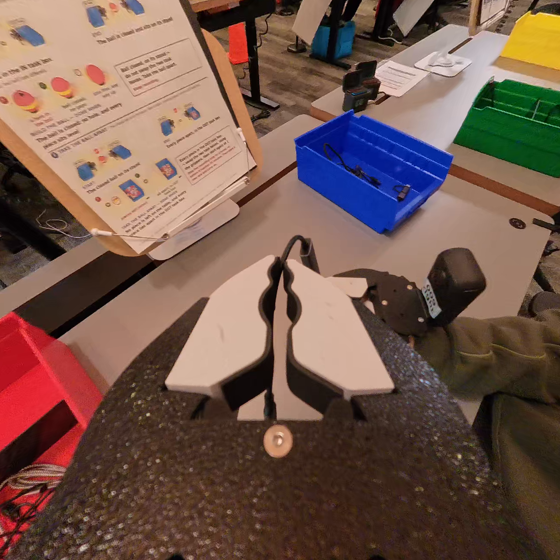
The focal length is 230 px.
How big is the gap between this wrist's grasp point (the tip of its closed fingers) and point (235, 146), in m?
0.393

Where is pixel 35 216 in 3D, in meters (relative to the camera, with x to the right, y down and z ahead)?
(-1.569, -0.408, 1.506)

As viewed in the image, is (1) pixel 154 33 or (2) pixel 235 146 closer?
(1) pixel 154 33

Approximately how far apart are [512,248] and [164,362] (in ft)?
2.271

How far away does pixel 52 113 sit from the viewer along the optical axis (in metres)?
0.281

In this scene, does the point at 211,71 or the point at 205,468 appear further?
the point at 211,71

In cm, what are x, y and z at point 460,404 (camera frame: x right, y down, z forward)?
(27.3, 18.8, 35.4)

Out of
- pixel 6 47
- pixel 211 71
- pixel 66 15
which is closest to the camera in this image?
pixel 6 47

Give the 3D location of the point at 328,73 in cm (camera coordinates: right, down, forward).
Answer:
(54.6, -232.5, 264.3)

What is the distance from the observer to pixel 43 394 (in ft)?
1.179

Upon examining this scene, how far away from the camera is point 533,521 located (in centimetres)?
24.8

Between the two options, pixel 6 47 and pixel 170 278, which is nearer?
pixel 6 47

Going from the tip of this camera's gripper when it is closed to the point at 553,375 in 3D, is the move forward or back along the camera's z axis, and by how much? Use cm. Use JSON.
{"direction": "forward", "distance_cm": 15.0}

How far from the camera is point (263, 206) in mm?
574

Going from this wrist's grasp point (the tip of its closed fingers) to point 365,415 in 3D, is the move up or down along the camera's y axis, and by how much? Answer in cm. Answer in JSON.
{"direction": "down", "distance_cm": 4.4}

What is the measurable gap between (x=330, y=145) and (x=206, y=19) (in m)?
1.526

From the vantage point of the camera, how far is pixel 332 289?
0.100 m

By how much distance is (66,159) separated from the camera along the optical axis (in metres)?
0.297

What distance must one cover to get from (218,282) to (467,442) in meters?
0.444

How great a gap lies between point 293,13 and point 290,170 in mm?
5103

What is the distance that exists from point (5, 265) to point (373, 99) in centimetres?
201.6

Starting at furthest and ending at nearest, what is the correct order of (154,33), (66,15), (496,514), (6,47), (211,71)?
(211,71) → (154,33) → (66,15) → (6,47) → (496,514)

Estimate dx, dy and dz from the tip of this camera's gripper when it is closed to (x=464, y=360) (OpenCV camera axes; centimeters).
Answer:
(23.3, 11.2, 15.2)

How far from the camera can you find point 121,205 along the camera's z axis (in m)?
0.344

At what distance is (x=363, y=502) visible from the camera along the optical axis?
0.135 ft

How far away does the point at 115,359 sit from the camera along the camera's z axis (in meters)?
0.389

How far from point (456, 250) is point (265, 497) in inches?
9.26
